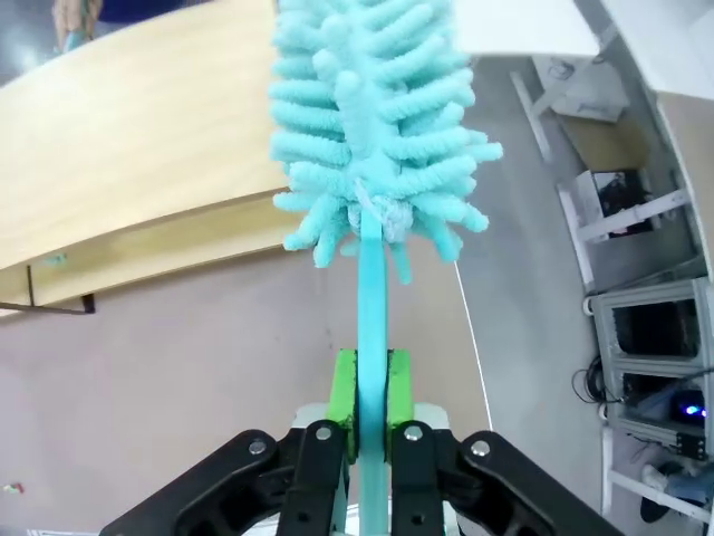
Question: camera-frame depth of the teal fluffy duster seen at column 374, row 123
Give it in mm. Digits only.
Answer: 111

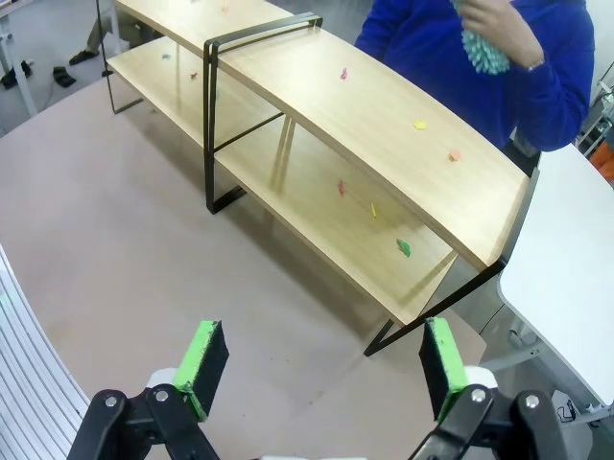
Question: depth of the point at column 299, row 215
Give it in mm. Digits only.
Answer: 507

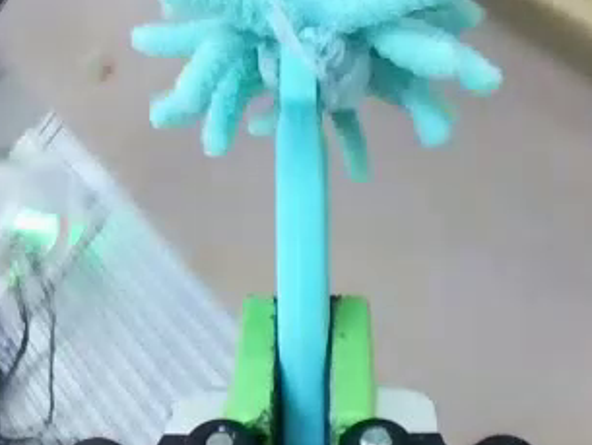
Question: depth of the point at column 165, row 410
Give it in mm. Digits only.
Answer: 913

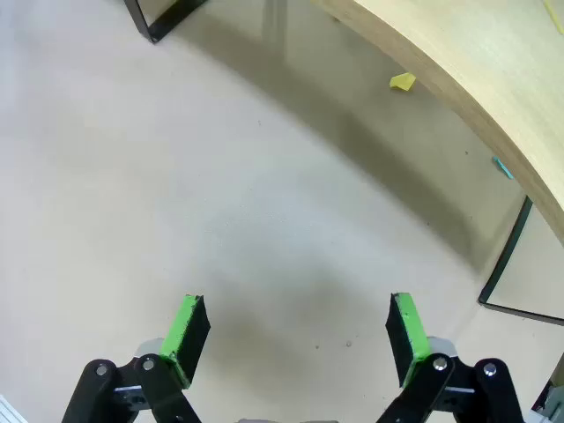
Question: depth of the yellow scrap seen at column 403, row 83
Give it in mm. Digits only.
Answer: 257

